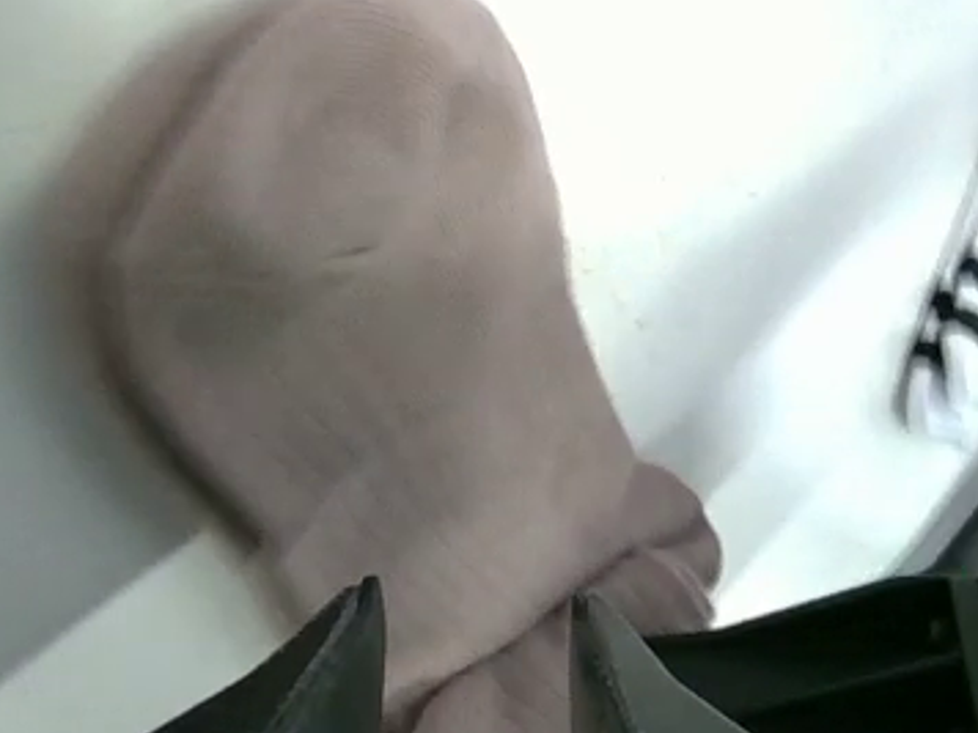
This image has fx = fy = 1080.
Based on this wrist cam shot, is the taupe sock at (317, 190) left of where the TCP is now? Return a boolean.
true
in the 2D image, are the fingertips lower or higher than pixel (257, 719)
higher
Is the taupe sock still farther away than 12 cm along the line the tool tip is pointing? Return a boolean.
false
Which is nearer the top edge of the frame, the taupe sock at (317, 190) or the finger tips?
the taupe sock at (317, 190)
